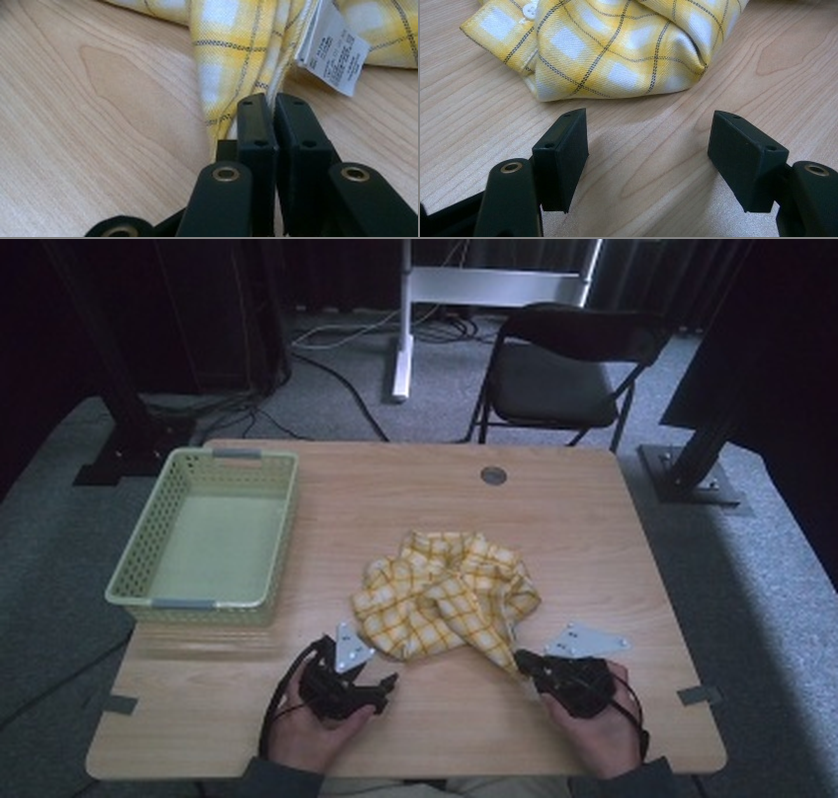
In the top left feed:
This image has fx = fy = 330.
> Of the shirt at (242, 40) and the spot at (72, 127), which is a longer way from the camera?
That's the spot at (72, 127).
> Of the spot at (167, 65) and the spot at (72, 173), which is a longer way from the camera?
That's the spot at (167, 65).
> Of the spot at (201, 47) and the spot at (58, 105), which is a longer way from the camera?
That's the spot at (58, 105).
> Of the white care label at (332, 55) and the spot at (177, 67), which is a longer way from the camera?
That's the spot at (177, 67).
